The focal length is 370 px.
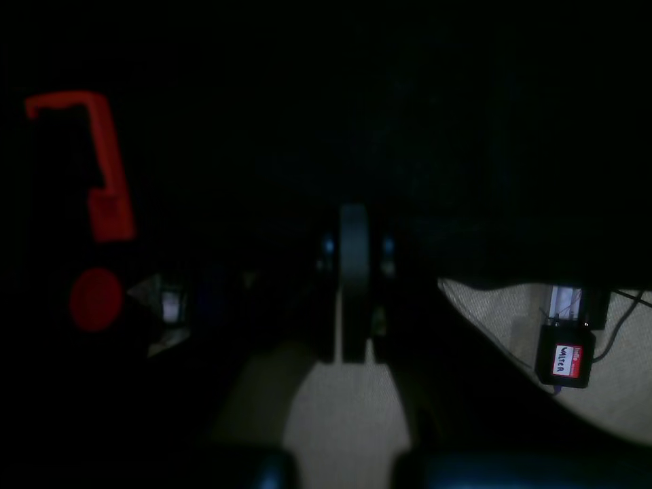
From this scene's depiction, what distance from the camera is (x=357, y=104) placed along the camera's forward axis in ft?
0.419

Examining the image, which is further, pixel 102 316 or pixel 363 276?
pixel 102 316

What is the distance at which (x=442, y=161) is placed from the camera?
0.128m

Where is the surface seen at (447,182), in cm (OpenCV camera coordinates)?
(4.3, -2.2, 12.9)

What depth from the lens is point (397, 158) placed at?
129 millimetres

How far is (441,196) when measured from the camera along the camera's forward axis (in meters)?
0.130

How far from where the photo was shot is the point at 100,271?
14.2 cm

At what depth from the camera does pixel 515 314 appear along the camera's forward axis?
2.795 ft

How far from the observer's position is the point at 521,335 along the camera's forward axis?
2.822 feet

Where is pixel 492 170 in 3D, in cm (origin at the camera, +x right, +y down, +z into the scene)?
(5.8, -2.6, 12.5)

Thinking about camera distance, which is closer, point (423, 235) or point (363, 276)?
point (363, 276)

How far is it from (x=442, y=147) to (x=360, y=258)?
0.059m

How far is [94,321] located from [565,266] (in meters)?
0.172

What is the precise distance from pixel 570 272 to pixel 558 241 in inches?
0.50

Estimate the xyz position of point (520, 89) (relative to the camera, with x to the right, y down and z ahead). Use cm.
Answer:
(6.4, -5.1, 11.8)

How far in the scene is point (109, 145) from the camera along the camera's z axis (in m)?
0.146

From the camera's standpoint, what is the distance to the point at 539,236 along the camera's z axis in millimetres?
127

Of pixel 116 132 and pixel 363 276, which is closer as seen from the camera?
pixel 363 276

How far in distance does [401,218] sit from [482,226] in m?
0.029

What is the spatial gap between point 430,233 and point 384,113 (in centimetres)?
4.6

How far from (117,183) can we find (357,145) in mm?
95
